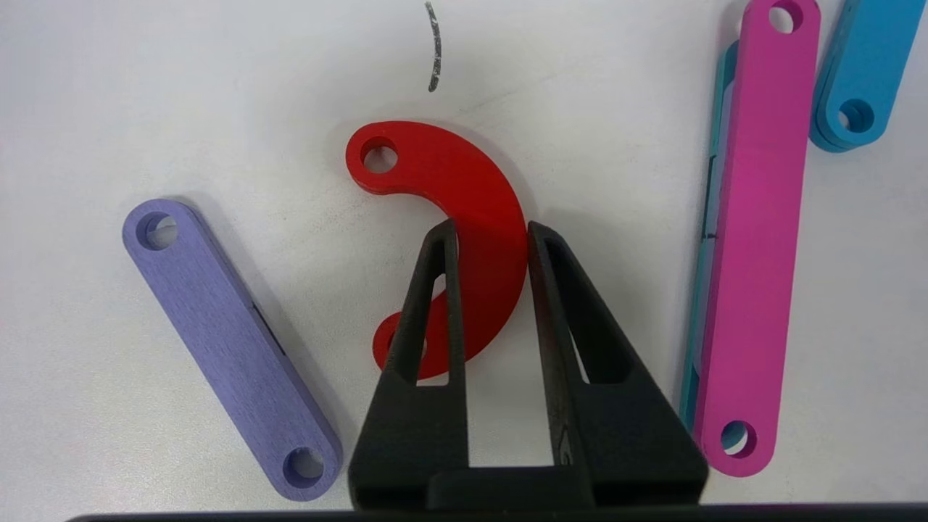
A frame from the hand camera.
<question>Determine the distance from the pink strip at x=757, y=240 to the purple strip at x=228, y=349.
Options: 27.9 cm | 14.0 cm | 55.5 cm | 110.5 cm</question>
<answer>14.0 cm</answer>
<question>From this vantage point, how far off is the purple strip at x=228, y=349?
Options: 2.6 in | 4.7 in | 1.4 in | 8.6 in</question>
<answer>4.7 in</answer>
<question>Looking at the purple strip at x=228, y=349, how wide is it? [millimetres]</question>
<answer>20 mm</answer>
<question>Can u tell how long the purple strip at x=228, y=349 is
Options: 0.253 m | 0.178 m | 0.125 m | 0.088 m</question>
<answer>0.088 m</answer>
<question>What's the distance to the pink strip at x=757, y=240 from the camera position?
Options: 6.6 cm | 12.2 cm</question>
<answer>12.2 cm</answer>
